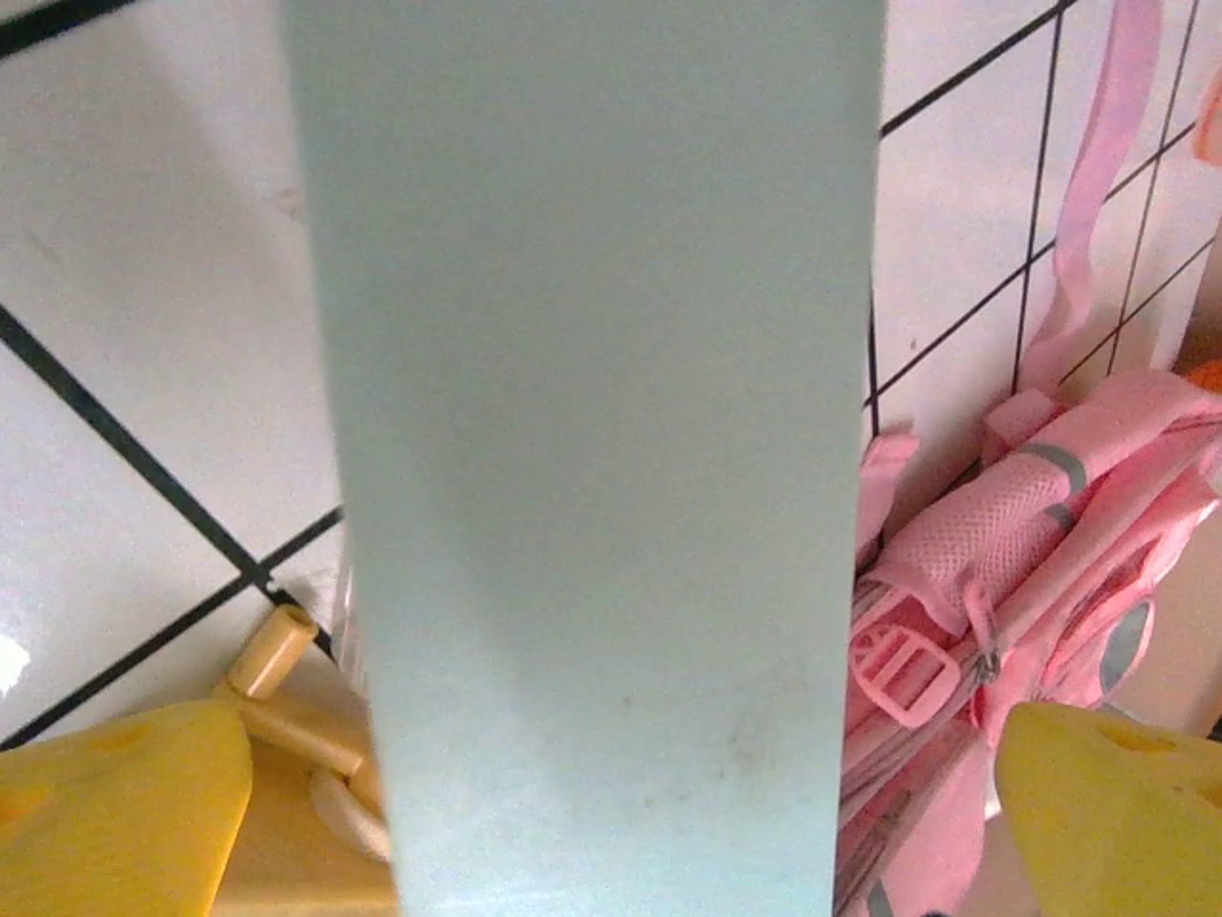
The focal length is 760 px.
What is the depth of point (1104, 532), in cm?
31.8
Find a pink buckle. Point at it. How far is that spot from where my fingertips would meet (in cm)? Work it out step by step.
Where the fingertips would meet: at (618, 737), depth ≈ 9.4 cm
Pink buckle: at (898, 663), depth ≈ 31.2 cm
Forward = object depth − fingertip depth = 31.2 − 9.4 = 21.8 cm
Right of the fingertips ≈ 11.9 cm
Down from the fingertips ≈ 4.9 cm
Distance = √(forward² + right² + down²) = √(21.8² + 11.9² + 4.9²) = 25.3 cm
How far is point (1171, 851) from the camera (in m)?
0.067
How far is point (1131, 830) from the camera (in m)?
0.072
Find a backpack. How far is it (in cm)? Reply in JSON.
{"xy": [1012, 597], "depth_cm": 32.1}
